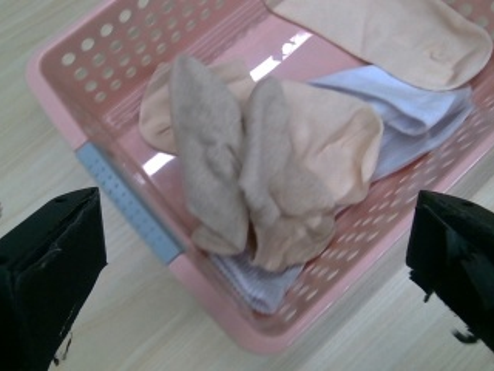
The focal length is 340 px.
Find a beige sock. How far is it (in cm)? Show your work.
Pixel: (206, 112)
Edge pixels: (201, 63), (220, 252)
Size in the image = √((220 - 201)² + (252 - 63)²) = 190 px
Real size ≈ 12.1 cm
Distance = focal length × real size / size in the image = 340 × 12.1 / 190 = 21.7 cm
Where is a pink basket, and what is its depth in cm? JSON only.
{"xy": [91, 67], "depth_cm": 22.6}
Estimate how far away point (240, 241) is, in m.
0.205
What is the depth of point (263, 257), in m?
0.205
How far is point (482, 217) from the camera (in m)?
0.072
